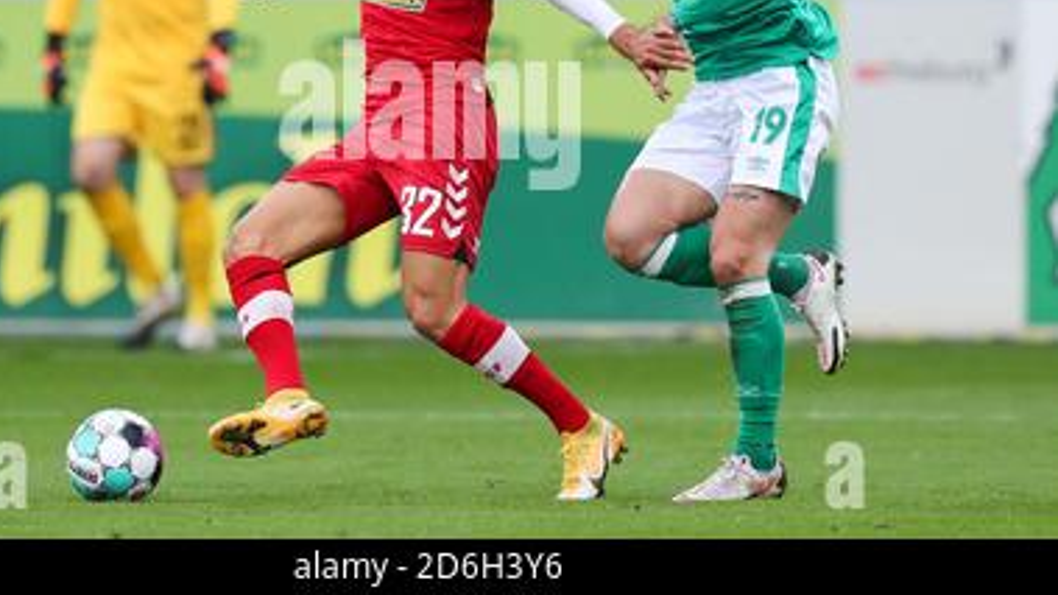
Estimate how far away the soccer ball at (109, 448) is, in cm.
1912.5
